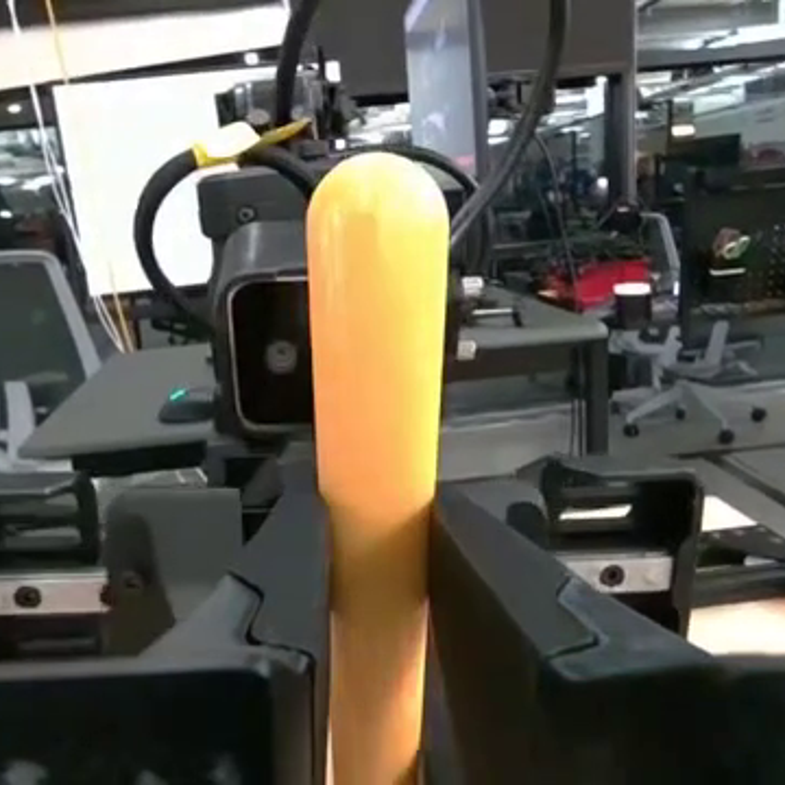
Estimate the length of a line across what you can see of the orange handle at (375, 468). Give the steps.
Physical span ≈ 1.5 cm
Edge pixels: (319, 468), (435, 468)
Span in pixels = 435 - 319 = 116 px
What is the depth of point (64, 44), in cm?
285.3
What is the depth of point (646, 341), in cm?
317.2
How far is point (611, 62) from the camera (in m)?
3.225
